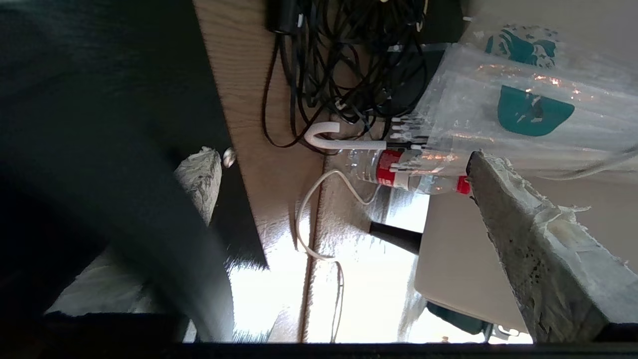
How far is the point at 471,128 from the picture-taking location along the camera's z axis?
370 millimetres

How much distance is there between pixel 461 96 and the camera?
1.197 ft

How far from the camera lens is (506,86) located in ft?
1.141

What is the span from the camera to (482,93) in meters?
0.357

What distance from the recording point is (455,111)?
0.372m
